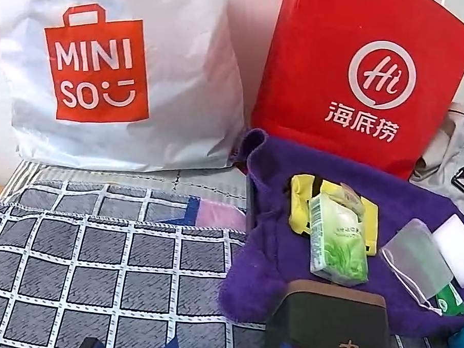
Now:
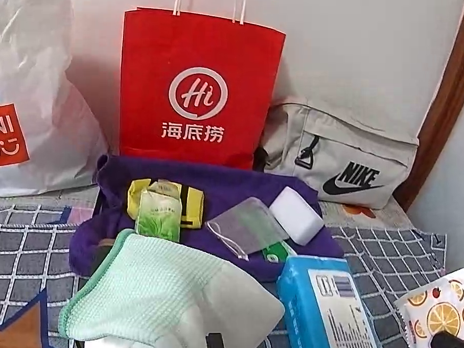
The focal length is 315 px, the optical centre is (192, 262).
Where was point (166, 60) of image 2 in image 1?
[354, 21]
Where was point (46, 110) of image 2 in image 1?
[198, 45]
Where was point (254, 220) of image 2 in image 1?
[421, 251]
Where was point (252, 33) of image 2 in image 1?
[450, 23]
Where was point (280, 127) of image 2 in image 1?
[440, 135]
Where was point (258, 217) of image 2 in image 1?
[424, 247]
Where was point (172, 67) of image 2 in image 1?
[361, 33]
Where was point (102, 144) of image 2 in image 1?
[241, 115]
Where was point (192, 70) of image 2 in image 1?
[383, 44]
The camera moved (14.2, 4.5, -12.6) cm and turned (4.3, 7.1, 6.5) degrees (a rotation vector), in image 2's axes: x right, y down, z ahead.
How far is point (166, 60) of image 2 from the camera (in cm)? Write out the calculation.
Match in image 1: (354, 21)
Lens distortion: too large to triangulate
Estimated depth ≈ 36.9 cm
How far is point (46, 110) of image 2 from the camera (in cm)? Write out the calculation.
Match in image 1: (198, 45)
Lens distortion: too large to triangulate
Estimated depth ≈ 32.2 cm
